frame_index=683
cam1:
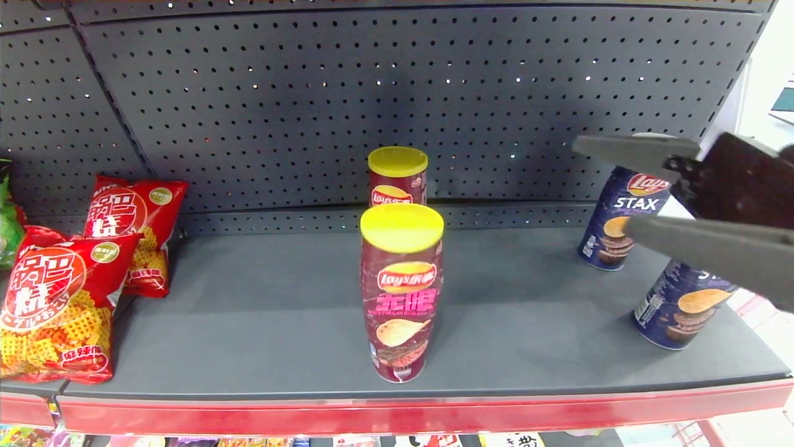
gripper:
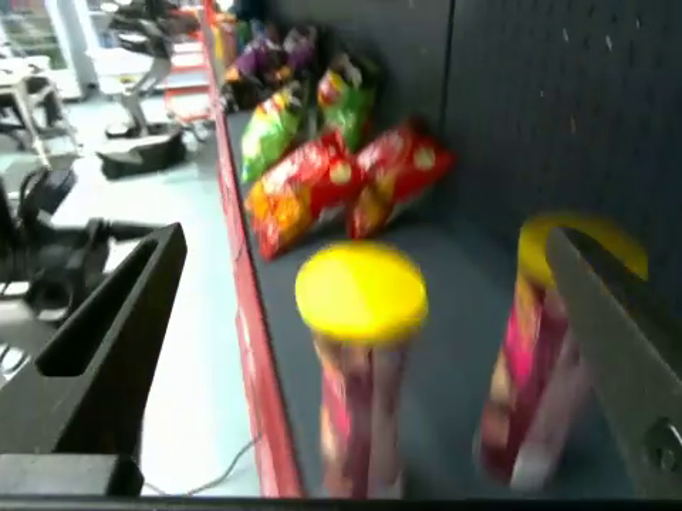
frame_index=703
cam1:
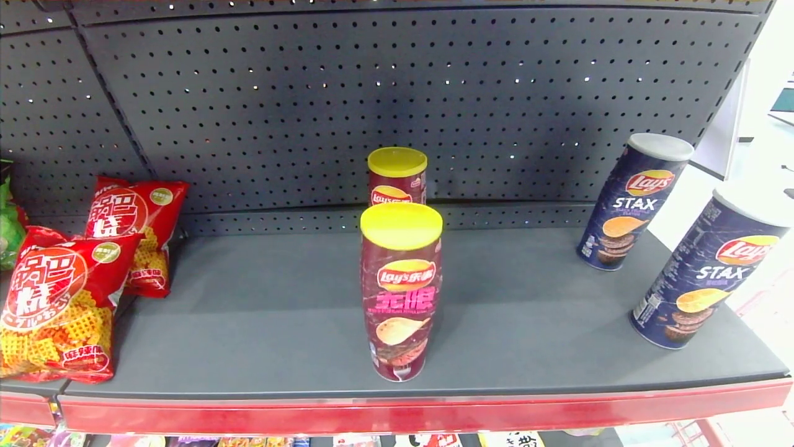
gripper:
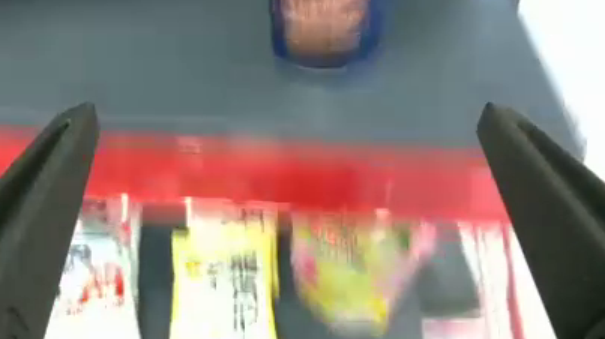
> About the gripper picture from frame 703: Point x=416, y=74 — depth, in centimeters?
30.4 cm.
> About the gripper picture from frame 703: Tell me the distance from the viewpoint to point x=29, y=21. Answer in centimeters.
33.8 cm.
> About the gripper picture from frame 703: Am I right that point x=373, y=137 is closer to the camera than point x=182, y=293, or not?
Yes.
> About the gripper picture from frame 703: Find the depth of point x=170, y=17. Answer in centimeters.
34.3 cm.
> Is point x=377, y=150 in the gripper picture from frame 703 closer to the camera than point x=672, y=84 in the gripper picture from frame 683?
Yes.
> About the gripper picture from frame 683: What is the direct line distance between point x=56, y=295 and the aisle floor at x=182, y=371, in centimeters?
131.1 cm.
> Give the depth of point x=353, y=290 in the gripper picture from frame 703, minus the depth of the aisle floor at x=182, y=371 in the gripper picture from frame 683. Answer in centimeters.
-106.9 cm.
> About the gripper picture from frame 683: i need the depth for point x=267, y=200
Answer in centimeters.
66.7 cm.
